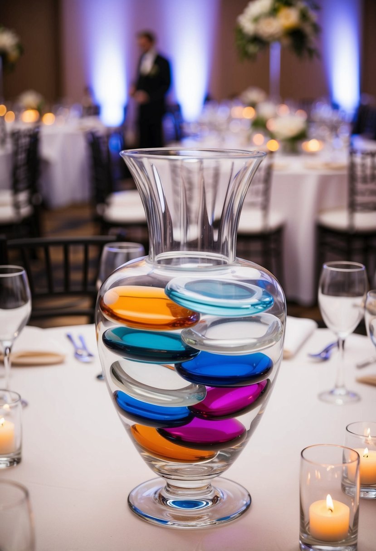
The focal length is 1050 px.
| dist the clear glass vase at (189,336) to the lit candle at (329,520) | 0.214 m |
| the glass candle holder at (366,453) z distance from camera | 1.096 m |
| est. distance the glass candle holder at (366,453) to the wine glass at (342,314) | 0.299 m |
